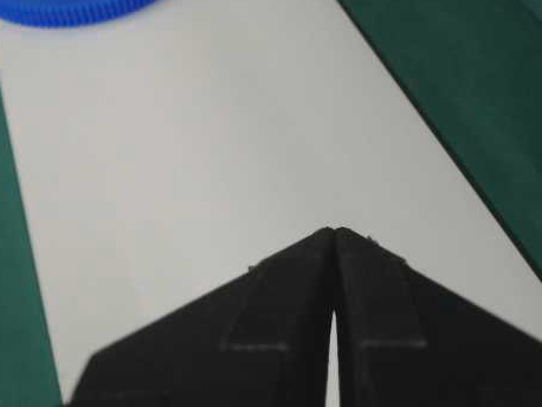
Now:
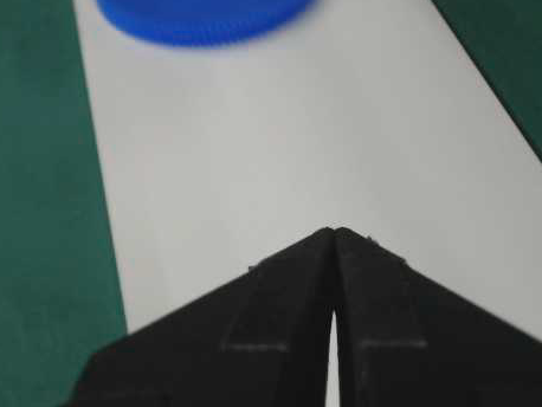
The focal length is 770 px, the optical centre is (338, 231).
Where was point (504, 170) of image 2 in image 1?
[420, 173]
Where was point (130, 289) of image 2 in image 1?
[55, 315]
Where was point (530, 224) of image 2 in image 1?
[448, 223]
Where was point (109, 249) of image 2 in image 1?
[32, 277]
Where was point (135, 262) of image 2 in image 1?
[58, 288]
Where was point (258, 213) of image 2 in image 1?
[180, 231]
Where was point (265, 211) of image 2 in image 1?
[187, 228]
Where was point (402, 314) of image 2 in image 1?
on the gripper
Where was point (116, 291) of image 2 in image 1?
[41, 319]
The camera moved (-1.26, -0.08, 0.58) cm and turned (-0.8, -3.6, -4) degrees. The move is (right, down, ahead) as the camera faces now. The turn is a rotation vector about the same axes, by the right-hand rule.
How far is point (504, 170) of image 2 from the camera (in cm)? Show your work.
Same point in image 1: (420, 173)
Lens distortion: small
Corrected for the turn = (420, 173) rotated by (0.8, 3.6, 4) degrees = (474, 169)
Shift in x = 474 - 504 = -30 px
Pixels from centre = 474 - 338 = 136 px
Depth = (focal length * move right - pixels from centre * move ahead) / shift = (770 * (-1.26) - 136 * 0.58) / (-30) = (-970.2 - 78.88) / (-30) = -1049.08 / (-30) = 35.0 cm
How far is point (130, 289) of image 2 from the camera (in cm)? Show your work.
Same point in image 1: (55, 315)
Lens distortion: small
Corrected for the turn = (55, 315) rotated by (0.8, 3.6, 4) degrees = (104, 285)
Shift in x = 104 - 130 = -26 px
Pixels from centre = 104 - 338 = -234 px
Depth = (focal length * move right - pixels from centre * move ahead) / shift = (770 * (-1.26) - (-234) * 0.58) / (-26) = (-970.2 - (-135.72)) / (-26) = -834.48 / (-26) = 32.1 cm
